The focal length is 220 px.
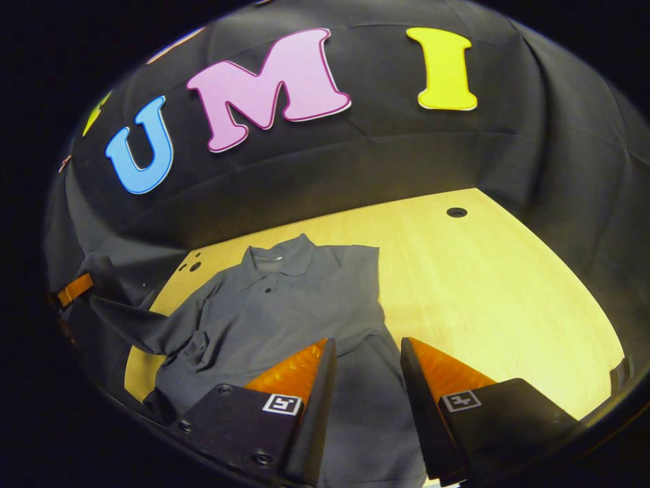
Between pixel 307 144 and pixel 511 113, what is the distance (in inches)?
22.75

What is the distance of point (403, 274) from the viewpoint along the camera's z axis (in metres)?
0.366

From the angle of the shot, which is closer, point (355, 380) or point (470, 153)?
point (355, 380)

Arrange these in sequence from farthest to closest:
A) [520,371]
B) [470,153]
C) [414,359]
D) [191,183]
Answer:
[191,183] > [470,153] > [520,371] > [414,359]

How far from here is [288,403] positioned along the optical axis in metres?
0.063

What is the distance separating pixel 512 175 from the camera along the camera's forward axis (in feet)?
1.467

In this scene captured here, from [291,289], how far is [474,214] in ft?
1.571

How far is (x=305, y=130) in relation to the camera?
43.8cm

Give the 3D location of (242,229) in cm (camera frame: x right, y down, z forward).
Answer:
(-28.1, -5.6, 69.4)

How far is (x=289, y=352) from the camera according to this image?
286 millimetres

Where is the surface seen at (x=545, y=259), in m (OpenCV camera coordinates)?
(0.408, 0.031, 0.247)

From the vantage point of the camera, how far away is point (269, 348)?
302 mm

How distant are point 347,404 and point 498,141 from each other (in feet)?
2.485

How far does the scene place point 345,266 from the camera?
16.37 inches

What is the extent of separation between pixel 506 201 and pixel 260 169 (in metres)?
0.747

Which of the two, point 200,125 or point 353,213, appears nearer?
point 200,125

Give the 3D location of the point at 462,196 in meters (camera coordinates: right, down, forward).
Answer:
(0.395, -0.163, 0.531)

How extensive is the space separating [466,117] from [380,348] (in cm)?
60.6

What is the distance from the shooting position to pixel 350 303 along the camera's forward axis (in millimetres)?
320

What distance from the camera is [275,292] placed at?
1.424 ft

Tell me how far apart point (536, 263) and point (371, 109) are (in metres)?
0.502

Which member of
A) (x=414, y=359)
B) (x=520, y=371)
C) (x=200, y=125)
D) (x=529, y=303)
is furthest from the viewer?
(x=200, y=125)
